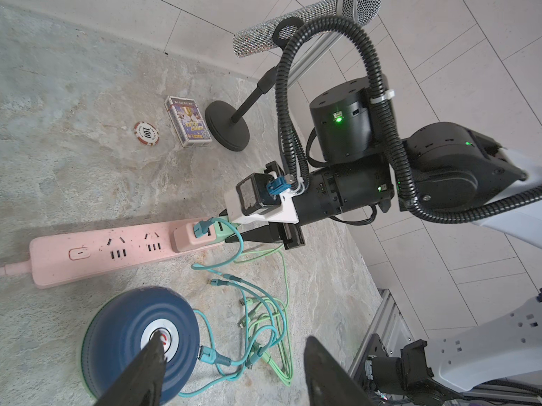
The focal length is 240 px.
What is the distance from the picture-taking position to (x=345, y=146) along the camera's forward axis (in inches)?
10.36

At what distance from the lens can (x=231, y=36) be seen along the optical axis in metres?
0.550

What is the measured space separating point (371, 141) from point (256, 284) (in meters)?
0.270

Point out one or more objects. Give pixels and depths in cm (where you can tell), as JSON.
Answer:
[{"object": "pink power strip", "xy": [98, 252], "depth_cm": 21.9}, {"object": "card box", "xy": [188, 121], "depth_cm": 40.9}, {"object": "dark blue meat grinder", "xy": [140, 340]}, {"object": "teal cable", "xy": [217, 358]}, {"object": "poker chip", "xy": [147, 135], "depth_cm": 35.0}]

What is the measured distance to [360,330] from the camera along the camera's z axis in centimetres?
59.1

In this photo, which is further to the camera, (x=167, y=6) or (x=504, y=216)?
(x=167, y=6)

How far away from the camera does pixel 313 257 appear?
56.8cm

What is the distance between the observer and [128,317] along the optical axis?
0.499 feet

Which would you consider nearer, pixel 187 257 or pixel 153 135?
pixel 187 257

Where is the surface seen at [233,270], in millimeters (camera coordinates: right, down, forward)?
(-64, 105, 377)

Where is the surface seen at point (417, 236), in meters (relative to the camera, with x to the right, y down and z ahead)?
(0.413, 0.092, 0.754)

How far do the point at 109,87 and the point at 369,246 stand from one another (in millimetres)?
799

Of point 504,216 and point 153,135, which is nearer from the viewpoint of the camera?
point 504,216

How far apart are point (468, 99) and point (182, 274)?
0.749 metres

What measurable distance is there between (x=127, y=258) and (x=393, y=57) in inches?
31.09

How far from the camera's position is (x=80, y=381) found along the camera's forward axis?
0.191 meters

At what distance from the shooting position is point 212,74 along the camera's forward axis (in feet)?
1.825

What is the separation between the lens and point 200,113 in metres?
0.440
